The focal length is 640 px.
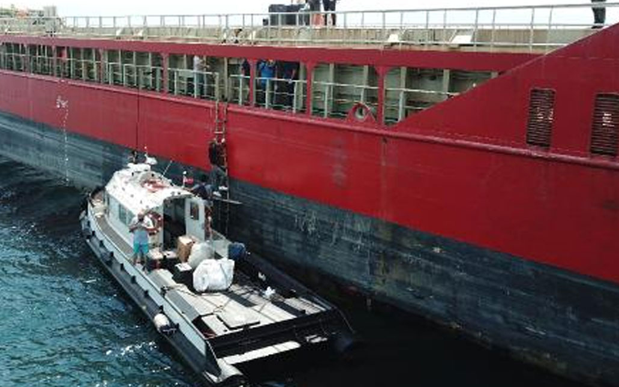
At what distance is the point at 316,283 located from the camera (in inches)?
683

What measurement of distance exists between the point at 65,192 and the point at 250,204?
1232 centimetres

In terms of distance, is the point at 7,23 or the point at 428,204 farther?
the point at 7,23

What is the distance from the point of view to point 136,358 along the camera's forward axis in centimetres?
1429

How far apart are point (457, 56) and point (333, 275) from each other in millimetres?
6403

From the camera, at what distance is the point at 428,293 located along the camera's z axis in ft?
48.0

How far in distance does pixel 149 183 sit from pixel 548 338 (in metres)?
11.7

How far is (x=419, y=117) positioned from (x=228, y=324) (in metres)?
6.13

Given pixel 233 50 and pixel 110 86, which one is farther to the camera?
pixel 110 86

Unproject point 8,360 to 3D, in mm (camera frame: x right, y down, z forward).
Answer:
(-6692, 3701, 14190)

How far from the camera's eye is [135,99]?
24478 millimetres

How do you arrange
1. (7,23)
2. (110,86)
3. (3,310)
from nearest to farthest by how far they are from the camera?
(3,310), (110,86), (7,23)

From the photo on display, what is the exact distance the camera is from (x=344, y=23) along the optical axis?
710 inches

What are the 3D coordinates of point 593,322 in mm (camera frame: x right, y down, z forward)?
(5332, 2420, 12024)

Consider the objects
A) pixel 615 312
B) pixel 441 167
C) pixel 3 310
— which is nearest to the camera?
pixel 615 312

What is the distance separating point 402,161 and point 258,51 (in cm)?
682

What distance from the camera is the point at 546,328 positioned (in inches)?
500

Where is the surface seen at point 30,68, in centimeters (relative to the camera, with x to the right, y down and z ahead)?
(-1438, -647, 3283)

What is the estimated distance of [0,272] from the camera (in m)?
19.0

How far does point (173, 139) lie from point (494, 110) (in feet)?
42.4

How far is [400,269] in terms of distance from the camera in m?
15.1

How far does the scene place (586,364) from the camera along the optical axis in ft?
40.3

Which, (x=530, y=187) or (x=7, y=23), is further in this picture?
(x=7, y=23)
